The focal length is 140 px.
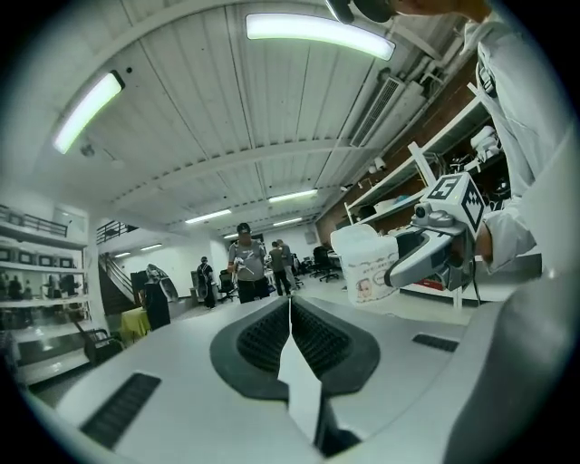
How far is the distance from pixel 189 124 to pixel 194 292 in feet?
17.803

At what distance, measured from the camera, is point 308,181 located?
3.862m

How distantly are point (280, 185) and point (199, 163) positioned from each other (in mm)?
2115

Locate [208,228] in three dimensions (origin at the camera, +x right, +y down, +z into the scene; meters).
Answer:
(-3.210, 0.039, 5.043)

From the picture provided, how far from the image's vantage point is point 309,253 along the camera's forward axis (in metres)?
6.341

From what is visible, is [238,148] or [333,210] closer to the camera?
[238,148]

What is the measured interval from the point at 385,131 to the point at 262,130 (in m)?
2.135

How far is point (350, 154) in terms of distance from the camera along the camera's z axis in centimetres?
294.0

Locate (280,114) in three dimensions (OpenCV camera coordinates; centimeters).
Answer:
(-13.6, -162.5, 166.1)

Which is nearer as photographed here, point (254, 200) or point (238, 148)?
point (238, 148)

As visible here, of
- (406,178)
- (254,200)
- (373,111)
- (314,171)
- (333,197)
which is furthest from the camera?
(333,197)

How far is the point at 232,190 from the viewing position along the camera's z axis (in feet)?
10.913

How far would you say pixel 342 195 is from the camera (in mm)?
4758

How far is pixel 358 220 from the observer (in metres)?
3.190

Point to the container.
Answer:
(365, 264)

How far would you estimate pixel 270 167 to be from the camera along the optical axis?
2.834 m

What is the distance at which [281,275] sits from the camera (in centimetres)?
439.1

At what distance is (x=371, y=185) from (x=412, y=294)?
2257mm
